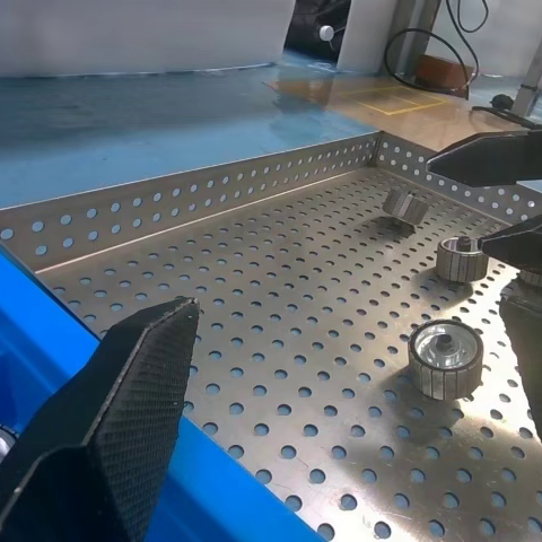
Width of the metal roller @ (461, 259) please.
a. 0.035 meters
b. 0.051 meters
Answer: a
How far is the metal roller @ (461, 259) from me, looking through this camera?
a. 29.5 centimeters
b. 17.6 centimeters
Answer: a
